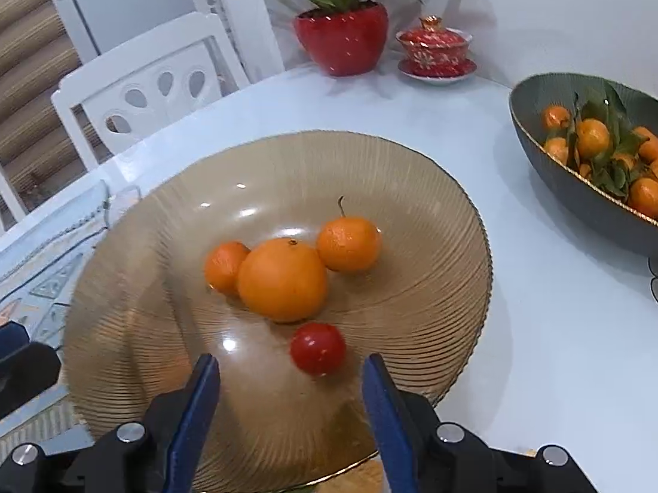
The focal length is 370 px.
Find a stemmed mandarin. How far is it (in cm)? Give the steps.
Position in the image: (349, 243)
Edge pixels: (315, 244), (381, 244)
Size in pixels = 381 - 315 = 66 px
Actual size ≈ 4.4 cm
Distance = focal length * actual size / size in pixels = 370 * 4.4 / 66 = 24.7 cm
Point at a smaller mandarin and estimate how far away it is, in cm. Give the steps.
Position in the image: (226, 267)
Edge pixels: (216, 291), (231, 241)
Size in pixels = sqrt((231 - 216)^2 + (291 - 241)^2) = 52 px
Actual size ≈ 3.8 cm
Distance = focal length * actual size / size in pixels = 370 * 3.8 / 52 = 27.0 cm
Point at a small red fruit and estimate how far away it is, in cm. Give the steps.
Position in the image: (318, 348)
Edge pixels: (289, 349), (346, 349)
Size in pixels = 346 - 289 = 57 px
Actual size ≈ 3.4 cm
Distance = focal length * actual size / size in pixels = 370 * 3.4 / 57 = 22.1 cm
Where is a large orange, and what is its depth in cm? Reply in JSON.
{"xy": [283, 279], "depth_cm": 22.6}
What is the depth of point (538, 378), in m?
0.185
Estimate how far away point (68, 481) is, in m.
0.061
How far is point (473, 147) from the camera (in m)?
0.345
